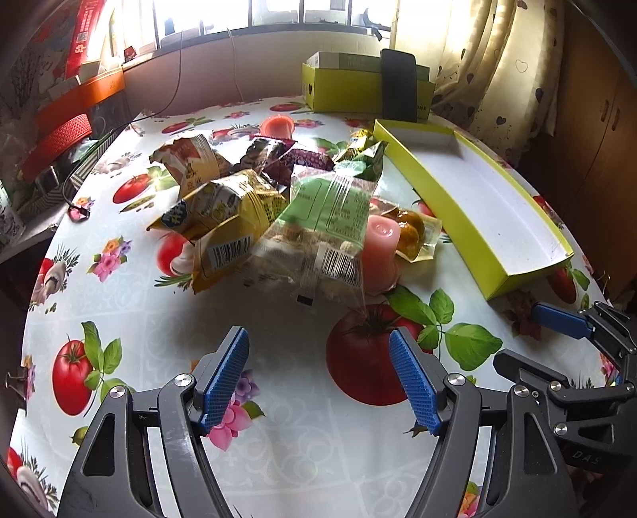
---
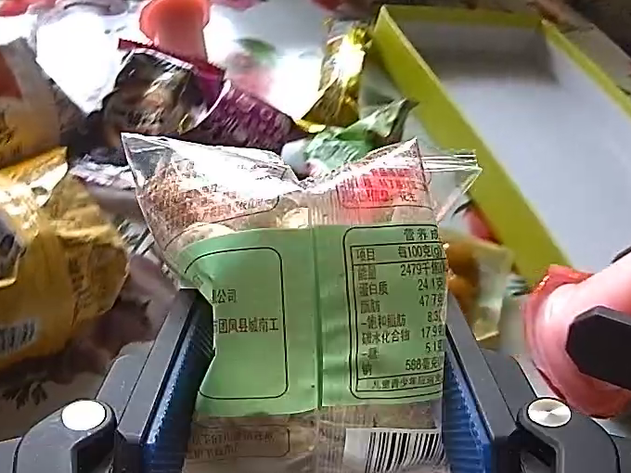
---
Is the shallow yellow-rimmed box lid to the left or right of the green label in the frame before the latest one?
Right

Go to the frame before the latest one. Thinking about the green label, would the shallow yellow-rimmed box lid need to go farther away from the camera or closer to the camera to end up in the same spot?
Closer

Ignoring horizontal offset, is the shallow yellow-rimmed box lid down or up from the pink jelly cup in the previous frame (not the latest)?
Down

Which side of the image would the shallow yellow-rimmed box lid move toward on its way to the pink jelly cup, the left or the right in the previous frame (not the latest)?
Left

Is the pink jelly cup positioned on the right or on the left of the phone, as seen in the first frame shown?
Left

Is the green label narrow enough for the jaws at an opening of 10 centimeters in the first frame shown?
Yes

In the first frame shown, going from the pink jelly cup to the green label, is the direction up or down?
Down

